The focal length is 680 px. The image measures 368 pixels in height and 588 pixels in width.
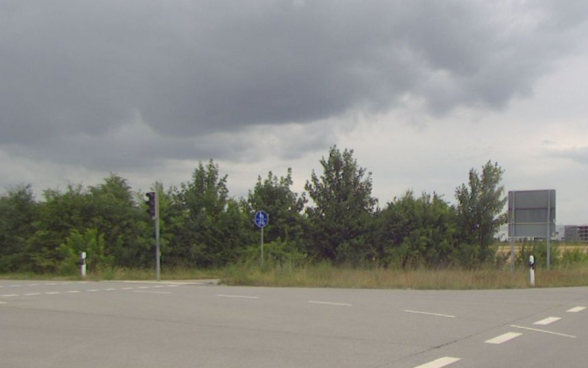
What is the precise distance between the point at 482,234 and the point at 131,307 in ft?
87.6

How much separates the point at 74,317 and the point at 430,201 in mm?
27224

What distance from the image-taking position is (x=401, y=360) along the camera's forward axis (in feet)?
26.4

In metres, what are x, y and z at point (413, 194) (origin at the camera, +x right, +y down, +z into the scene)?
(6.63, 0.58, 37.47)

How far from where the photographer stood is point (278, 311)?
13541 mm

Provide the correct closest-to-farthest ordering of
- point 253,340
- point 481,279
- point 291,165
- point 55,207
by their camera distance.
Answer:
point 253,340, point 481,279, point 55,207, point 291,165

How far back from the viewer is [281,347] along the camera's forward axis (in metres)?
9.01

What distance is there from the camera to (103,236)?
30465 millimetres

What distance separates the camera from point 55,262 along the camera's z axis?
1169 inches

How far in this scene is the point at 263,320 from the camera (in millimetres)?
12025

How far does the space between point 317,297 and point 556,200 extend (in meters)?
16.1

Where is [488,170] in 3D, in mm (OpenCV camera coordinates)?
(10555, -684, 36388)

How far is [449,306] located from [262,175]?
21.7 meters

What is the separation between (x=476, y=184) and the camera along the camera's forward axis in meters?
36.8

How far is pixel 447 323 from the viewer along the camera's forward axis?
11716 mm

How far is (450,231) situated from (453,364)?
28549 millimetres

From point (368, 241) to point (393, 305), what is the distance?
20786mm

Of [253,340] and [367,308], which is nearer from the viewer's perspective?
[253,340]

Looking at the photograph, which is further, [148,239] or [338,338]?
[148,239]

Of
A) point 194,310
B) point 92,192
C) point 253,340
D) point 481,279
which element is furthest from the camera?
point 92,192

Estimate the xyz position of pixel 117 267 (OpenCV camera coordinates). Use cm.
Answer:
(-747, 346, 2944)

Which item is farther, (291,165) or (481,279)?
(291,165)

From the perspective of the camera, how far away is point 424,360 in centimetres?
806
